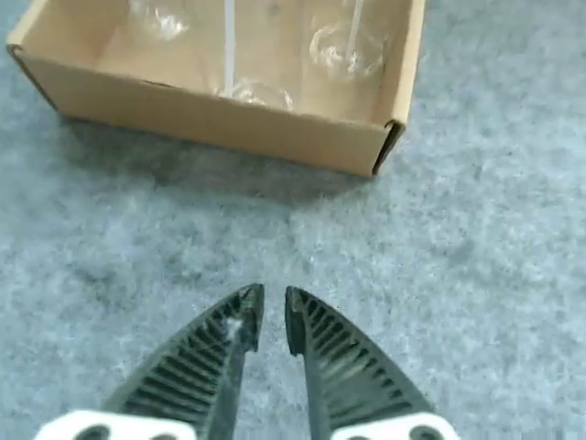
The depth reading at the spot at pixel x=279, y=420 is 144 mm.
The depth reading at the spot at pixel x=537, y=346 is 158 mm.
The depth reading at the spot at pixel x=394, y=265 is 168 mm.
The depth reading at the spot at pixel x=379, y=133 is 157 mm.
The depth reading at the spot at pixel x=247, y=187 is 180 mm.
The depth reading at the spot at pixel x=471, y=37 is 224 mm.
